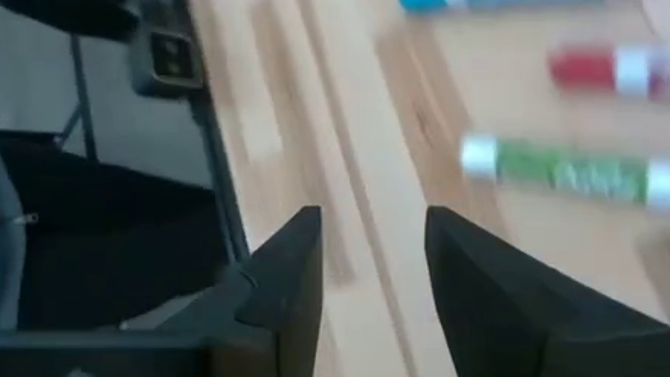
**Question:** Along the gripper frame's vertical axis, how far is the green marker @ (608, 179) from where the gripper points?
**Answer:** 1.5 in down

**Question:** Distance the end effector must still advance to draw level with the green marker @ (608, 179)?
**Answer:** 4.1 in

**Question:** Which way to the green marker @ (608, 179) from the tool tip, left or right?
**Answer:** Right

